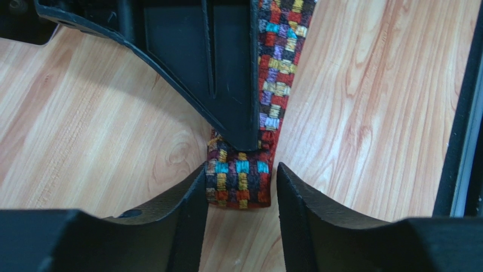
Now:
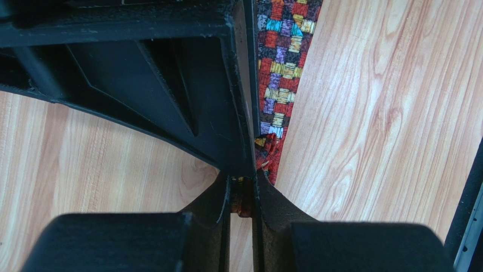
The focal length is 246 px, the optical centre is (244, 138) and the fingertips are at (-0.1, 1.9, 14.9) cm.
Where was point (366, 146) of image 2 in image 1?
[339, 158]
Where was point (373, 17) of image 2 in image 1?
[345, 49]
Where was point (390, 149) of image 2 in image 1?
[362, 164]
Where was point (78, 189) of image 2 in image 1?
[36, 172]
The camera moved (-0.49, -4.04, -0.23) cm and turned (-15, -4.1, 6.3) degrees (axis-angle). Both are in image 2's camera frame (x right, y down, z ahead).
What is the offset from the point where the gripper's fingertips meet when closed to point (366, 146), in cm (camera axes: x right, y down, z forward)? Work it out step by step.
Same point in image 1: (339, 158)
Lens distortion: small
Without the rotation = (339, 158) rotated by (15, 4.1, -6.3) degrees = (360, 81)
Parallax in y = 81 - 146 = -65 px
Pixels from centre = 81 - 138 = -57 px
Depth = (focal length × move down - pixels from centre × move ahead) / parallax = (246 × (-4.04) - (-57) × (-0.23)) / (-65) = (-993.84 - 13.11) / (-65) = -1006.95 / (-65) = 15.5 cm
Right of the camera = (x - centre x) × depth / focal length = (366 - 244) × 15.5 / 246 = 7.7 cm
Down from the camera = (y - centre y) × depth / focal length = (146 - 138) × 15.5 / 246 = 0.5 cm
Offset = (right, down, depth) - fingertips = (7.7, 0.5, 15.5) - (-0.1, 1.9, 14.9) = (7.8, -1.4, 0.6) cm
Between the fingers? no
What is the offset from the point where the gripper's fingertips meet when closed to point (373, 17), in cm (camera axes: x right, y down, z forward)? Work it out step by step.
Same point in image 1: (345, 49)
Lens distortion: small
Without the rotation = (345, 49) rotated by (15, 4.1, -6.3) degrees = (368, -53)
Parallax in y = -53 - 17 = -70 px
Pixels from centre = -53 - 138 = -191 px
Depth = (focal length × move down - pixels from centre × move ahead) / parallax = (246 × (-4.04) - (-191) × (-0.23)) / (-70) = (-993.84 - 43.93) / (-70) = -1037.77 / (-70) = 14.8 cm
Right of the camera = (x - centre x) × depth / focal length = (373 - 244) × 14.8 / 246 = 7.8 cm
Down from the camera = (y - centre y) × depth / focal length = (17 - 138) × 14.8 / 246 = -7.3 cm
Offset = (right, down, depth) - fingertips = (7.8, -7.3, 14.8) - (-0.1, 1.9, 14.9) = (7.9, -9.2, -0.1) cm
Between the fingers? no
